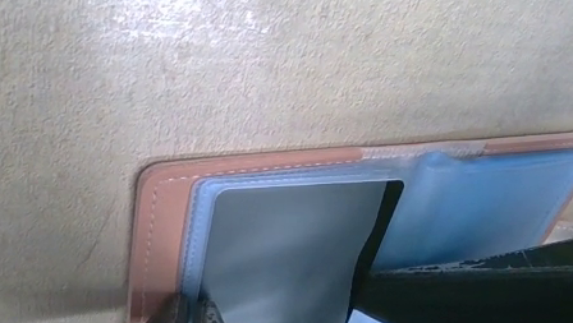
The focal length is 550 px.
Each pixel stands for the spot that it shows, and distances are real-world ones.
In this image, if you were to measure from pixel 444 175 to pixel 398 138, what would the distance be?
0.022m

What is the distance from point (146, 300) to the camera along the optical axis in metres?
0.139

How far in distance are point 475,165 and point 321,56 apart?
7.0cm

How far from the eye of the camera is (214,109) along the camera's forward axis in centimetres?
11.9

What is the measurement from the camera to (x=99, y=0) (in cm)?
9.5

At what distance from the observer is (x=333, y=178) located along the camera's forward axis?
5.74 inches

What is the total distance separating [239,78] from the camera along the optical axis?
0.386 feet

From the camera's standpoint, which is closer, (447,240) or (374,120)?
(374,120)

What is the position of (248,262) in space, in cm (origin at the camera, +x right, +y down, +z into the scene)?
(-1.0, 2.7, 14.8)

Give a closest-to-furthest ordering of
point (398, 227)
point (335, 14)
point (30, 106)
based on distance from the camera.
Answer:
point (30, 106) → point (335, 14) → point (398, 227)

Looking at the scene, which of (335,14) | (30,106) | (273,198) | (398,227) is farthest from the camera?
(398,227)

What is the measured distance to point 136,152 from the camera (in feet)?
0.378

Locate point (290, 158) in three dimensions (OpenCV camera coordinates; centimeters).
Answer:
(0.1, 0.0, 13.7)

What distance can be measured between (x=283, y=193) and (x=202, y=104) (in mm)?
36

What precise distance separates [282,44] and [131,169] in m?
0.041

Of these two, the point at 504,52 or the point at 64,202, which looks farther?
the point at 504,52

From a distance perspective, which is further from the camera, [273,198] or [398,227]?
[398,227]

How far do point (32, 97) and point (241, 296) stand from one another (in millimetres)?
82

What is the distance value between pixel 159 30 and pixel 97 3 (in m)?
0.012

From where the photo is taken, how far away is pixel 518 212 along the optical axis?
0.194 m

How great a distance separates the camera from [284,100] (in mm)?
126

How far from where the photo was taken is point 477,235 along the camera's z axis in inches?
7.47

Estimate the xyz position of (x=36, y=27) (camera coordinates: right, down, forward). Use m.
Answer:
(-0.043, -0.023, 0.092)
